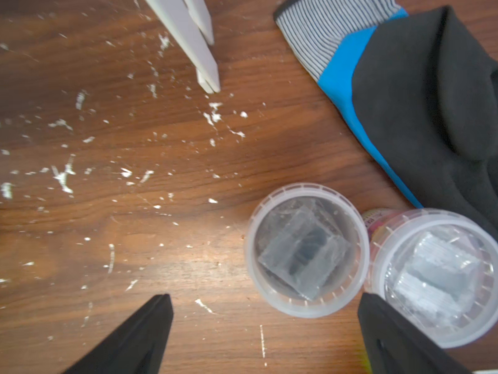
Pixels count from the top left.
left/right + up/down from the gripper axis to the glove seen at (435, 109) It's 12.6 cm to the right and 6.7 cm up in the gripper's frame.
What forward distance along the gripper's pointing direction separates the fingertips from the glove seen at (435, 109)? 10.3 cm along the approach axis.
